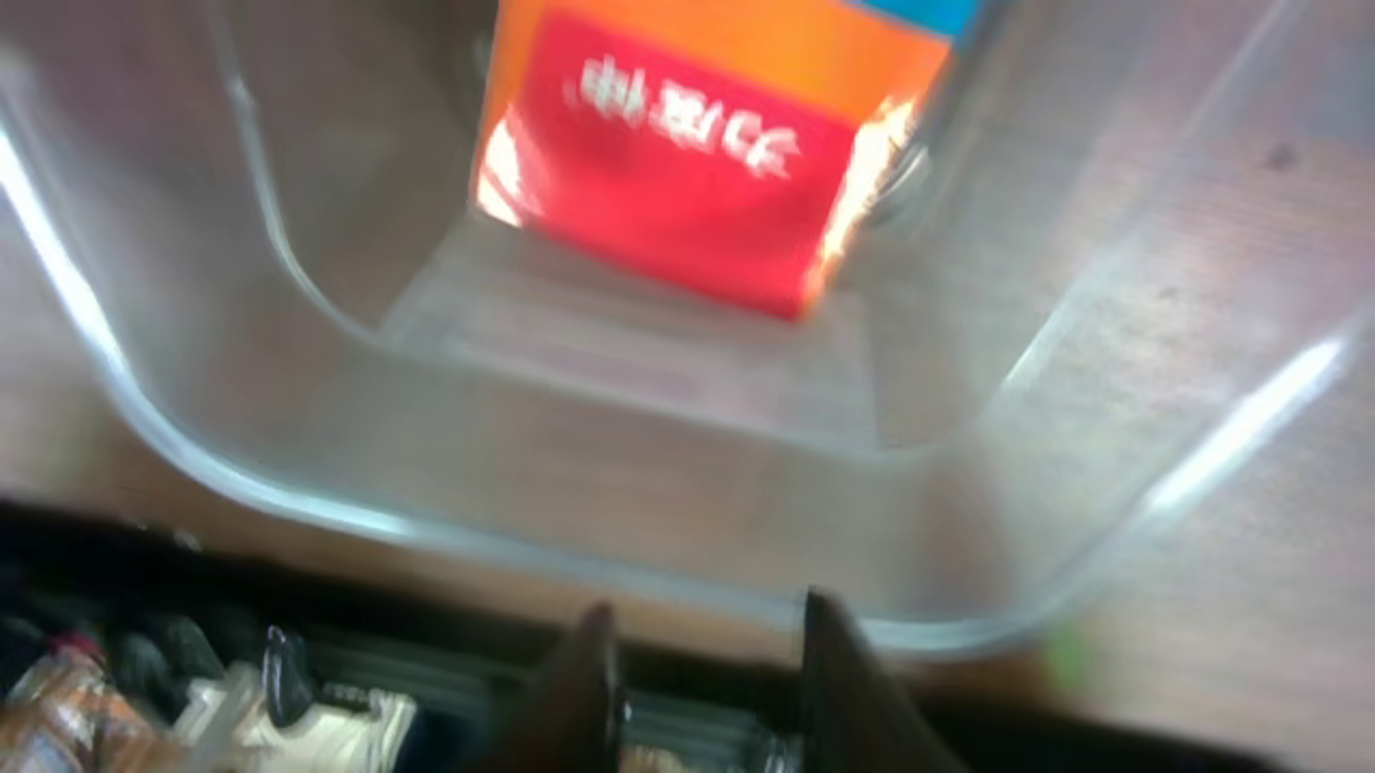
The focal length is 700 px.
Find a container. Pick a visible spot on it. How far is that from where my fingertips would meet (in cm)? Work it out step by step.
Where the fingertips would meet: at (679, 640), depth: about 9.5 cm
Container: at (441, 389), depth: about 22.6 cm
Ahead = object depth - fingertip depth = 22.6 - 9.5 = 13.1 cm
Right of the fingertips: about -7.7 cm
Down from the fingertips: about -3.3 cm
Total distance = sqrt(ahead^2 + right^2 + down^2) = sqrt(13.1^2 + (-7.7)^2 + (-3.3)^2) = 15.5 cm
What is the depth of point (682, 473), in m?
0.236
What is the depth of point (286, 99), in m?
0.168
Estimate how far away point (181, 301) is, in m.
0.216
